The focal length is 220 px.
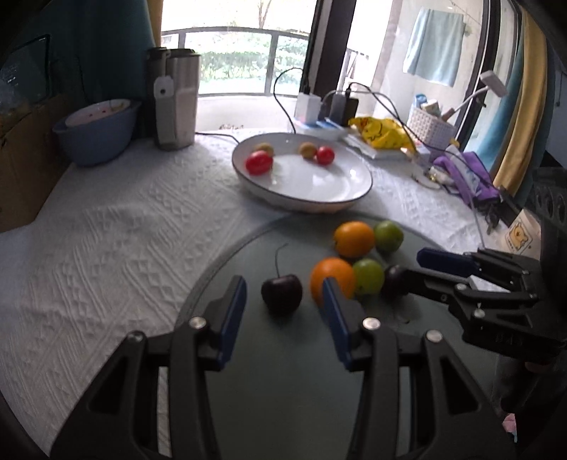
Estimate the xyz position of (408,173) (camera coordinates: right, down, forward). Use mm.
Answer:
(241, -105, 353)

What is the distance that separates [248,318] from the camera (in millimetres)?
140

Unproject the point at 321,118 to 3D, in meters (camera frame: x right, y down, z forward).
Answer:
(0.082, -0.231, 0.406)

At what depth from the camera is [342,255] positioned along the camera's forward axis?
0.596 feet

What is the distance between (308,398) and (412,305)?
0.396ft

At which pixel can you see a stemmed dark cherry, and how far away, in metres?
[282, 293], 0.135 metres

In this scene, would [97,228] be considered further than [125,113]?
No

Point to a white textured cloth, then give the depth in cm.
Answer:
(124, 248), 16.0 cm

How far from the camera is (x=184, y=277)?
15.6cm

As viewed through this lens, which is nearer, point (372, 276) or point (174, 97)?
point (372, 276)

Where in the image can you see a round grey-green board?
(284, 372)

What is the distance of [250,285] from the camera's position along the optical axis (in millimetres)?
159

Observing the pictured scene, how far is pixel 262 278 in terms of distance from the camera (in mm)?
166

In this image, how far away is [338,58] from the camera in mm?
371

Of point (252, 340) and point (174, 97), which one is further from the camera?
point (174, 97)

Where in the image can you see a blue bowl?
(96, 134)

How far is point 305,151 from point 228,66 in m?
1.72

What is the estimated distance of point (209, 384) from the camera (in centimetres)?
10.2

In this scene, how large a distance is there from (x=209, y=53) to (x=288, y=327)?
1.95 meters

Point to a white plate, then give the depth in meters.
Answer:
[319, 184], 0.266 meters

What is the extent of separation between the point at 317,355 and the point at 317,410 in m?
0.04

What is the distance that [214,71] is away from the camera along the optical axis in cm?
138.5
